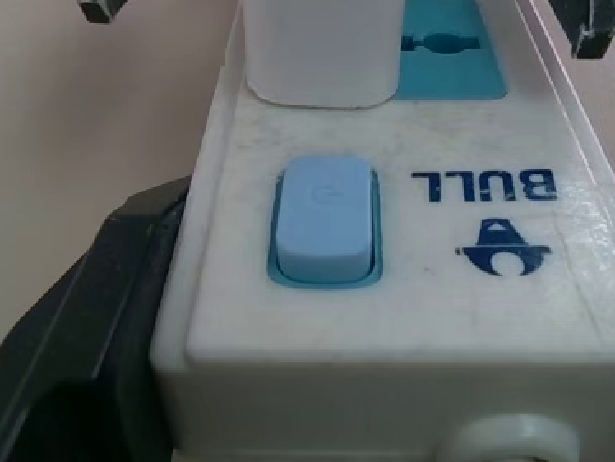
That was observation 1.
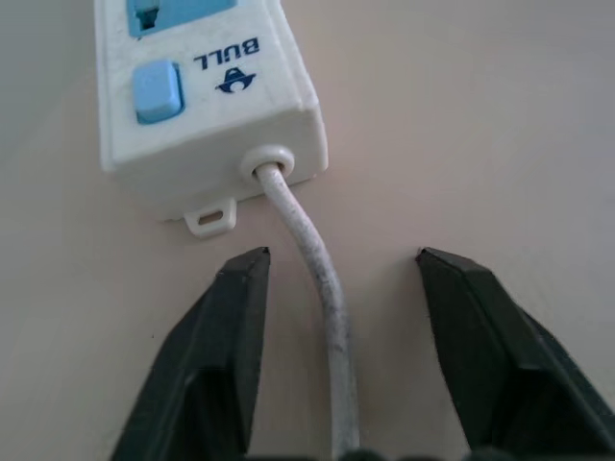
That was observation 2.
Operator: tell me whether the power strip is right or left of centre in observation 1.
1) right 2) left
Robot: 1)
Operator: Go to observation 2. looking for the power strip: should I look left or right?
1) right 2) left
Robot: 2)
